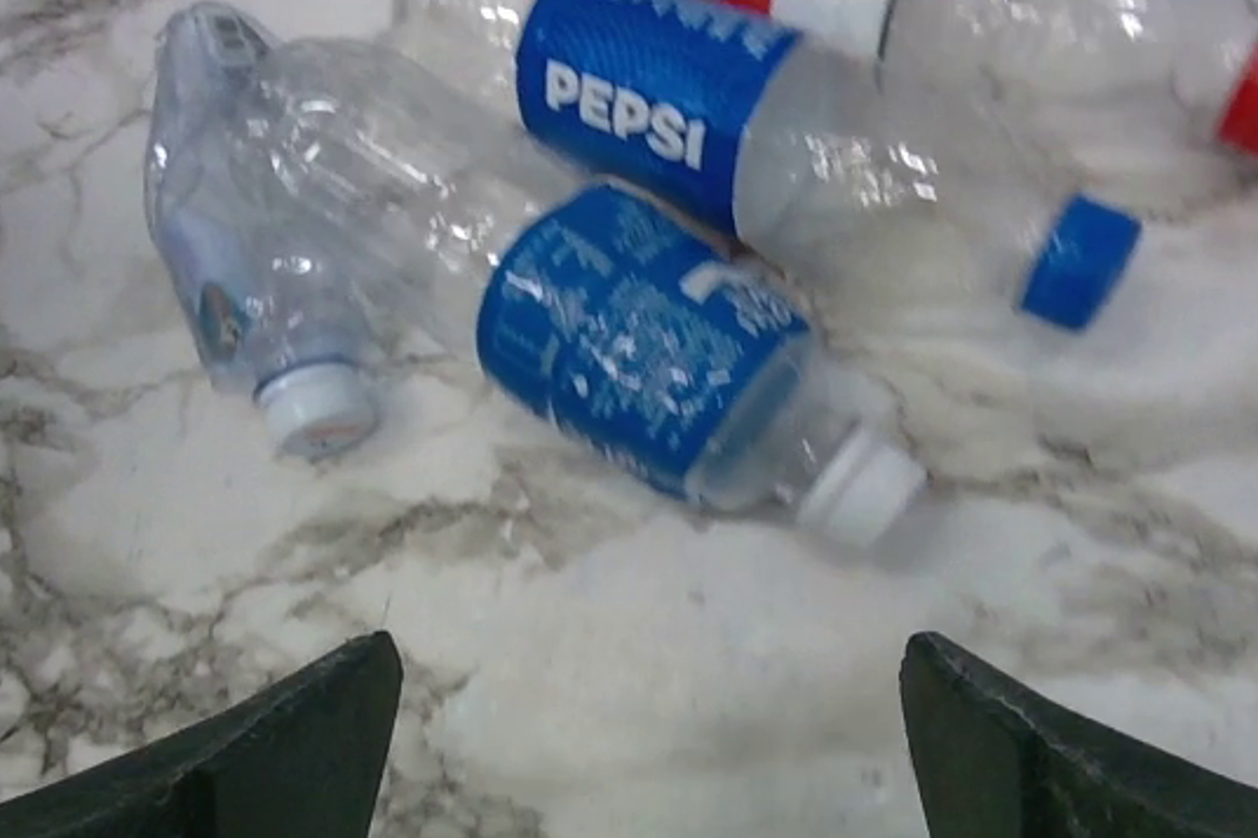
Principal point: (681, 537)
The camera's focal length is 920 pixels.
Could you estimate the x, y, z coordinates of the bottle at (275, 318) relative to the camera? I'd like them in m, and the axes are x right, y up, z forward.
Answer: (-0.126, 0.068, 0.285)
